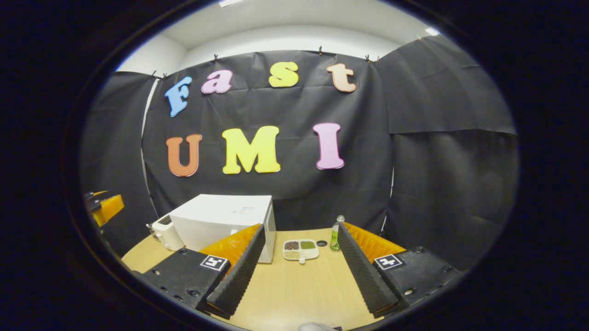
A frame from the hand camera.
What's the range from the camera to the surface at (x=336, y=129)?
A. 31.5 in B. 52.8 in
A. 31.5 in

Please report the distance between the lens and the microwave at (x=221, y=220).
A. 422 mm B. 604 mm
A. 422 mm

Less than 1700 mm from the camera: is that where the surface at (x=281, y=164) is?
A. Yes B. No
A. Yes

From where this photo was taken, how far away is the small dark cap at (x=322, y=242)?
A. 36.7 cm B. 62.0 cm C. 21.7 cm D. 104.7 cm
B. 62.0 cm

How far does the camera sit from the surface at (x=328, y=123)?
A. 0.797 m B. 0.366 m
A. 0.797 m

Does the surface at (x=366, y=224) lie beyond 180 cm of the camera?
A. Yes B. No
B. No

